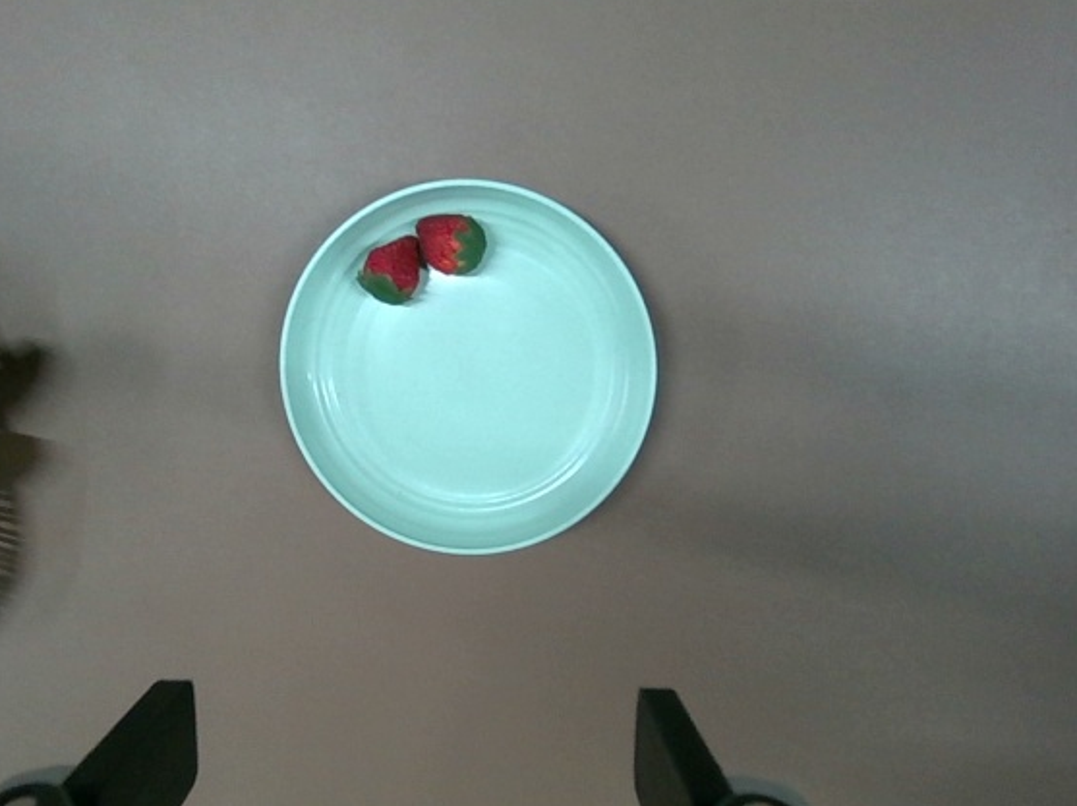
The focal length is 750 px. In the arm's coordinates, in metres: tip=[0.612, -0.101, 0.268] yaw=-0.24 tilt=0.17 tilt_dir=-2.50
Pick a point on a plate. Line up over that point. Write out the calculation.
Plate: pixel (472, 414)
Going straight down, the gripper lands at: (498, 453)
Gap right in the image: about -0.014 m
Gap up in the image: about 0.022 m
Image right, in the arm's axes = (cos(yaw), sin(yaw)) = (cos(-0.24), sin(-0.24)) = (0.971, -0.238)
Image up, in the arm's axes = (-sin(yaw), cos(yaw)) = (0.238, 0.971)
Move = gap right * image right + gap up * image up = -0.014 * (0.971, -0.238) + 0.022 * (0.238, 0.971) = (-0.008, 0.025) m
New position = tip + move = (0.612, -0.101) + (-0.008, 0.025) = (0.604, -0.076) m
Distance to move = sqrt((-0.008)^2 + 0.025^2) = 0.026 m
Already lined up (within 0.02 m)? 0.026 >= 0.02, so no
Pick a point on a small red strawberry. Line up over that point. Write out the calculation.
Small red strawberry: pixel (451, 236)
Going straight down, the gripper lands at: (498, 453)
Gap right in the image: about -0.021 m
Gap up in the image: about 0.117 m
Image right, in the arm's axes = (cos(yaw), sin(yaw)) = (cos(-0.24), sin(-0.24)) = (0.971, -0.238)
Image up, in the arm's axes = (-sin(yaw), cos(yaw)) = (0.238, 0.971)
Move = gap right * image right + gap up * image up = -0.021 * (0.971, -0.238) + 0.117 * (0.238, 0.971) = (0.007, 0.119) m
New position = tip + move = (0.612, -0.101) + (0.007, 0.119) = (0.619, 0.018) m
Distance to move = sqrt(0.007^2 + 0.119^2) = 0.119 m
Already lined up (within 0.02 m)? 0.119 >= 0.02, so no
